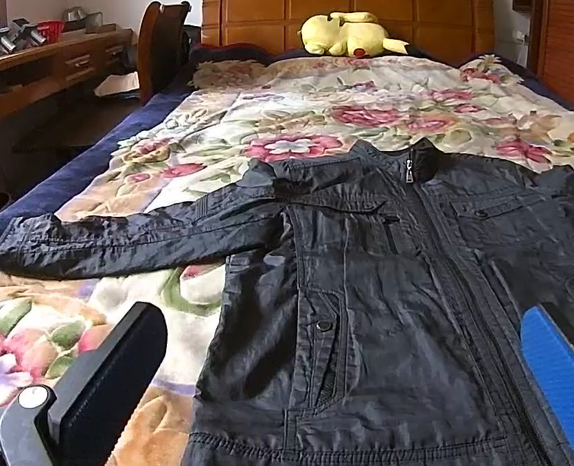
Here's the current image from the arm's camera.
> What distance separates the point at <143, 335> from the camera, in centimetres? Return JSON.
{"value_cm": 9.9}
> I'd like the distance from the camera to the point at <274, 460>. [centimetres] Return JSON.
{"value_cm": 24.1}
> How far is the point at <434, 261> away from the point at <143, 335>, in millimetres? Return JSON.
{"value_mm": 434}
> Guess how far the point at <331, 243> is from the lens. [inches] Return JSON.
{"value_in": 20.5}
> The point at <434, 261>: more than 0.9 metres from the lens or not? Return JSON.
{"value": false}
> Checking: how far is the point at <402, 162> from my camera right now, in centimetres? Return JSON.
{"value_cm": 72.3}
